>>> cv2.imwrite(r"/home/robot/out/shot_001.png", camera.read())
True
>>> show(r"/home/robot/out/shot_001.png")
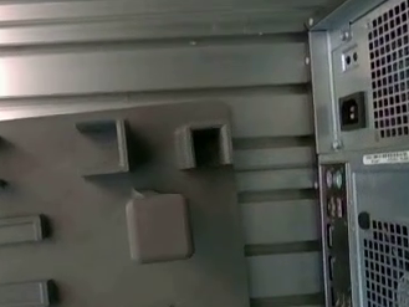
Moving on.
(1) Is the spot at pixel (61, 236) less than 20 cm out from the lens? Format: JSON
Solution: {"answer": false}
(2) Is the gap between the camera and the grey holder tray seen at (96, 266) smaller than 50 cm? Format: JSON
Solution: {"answer": true}
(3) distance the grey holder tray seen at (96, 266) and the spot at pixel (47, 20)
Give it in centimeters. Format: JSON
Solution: {"answer_cm": 19}
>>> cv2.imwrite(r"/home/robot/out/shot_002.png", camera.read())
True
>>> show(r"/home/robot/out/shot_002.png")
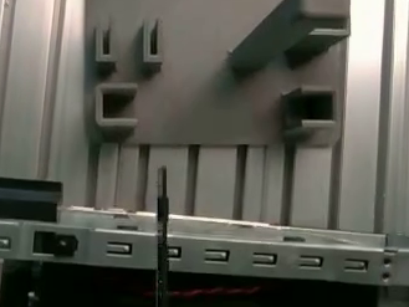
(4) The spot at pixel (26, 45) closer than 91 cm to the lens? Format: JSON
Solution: {"answer": true}
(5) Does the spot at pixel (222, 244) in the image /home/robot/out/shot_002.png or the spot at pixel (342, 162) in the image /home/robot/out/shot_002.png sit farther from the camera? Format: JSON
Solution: {"answer": "spot at pixel (342, 162) in the image /home/robot/out/shot_002.png"}
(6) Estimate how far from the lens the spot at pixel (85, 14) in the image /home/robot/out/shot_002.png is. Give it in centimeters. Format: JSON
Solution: {"answer_cm": 39}
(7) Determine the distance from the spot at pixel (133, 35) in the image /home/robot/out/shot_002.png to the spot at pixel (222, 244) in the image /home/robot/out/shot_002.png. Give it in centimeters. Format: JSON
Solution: {"answer_cm": 22}
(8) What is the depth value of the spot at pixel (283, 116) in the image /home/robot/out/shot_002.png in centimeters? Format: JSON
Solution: {"answer_cm": 41}
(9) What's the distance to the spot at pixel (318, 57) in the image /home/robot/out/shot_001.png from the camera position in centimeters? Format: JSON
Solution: {"answer_cm": 38}
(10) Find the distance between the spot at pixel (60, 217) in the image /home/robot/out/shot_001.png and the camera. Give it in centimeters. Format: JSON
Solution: {"answer_cm": 34}
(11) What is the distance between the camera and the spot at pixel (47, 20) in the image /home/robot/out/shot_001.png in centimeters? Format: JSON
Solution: {"answer_cm": 36}
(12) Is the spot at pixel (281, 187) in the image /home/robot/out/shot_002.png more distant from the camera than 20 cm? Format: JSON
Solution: {"answer": true}
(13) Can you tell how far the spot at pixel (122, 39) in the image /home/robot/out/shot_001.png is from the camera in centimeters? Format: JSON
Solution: {"answer_cm": 36}
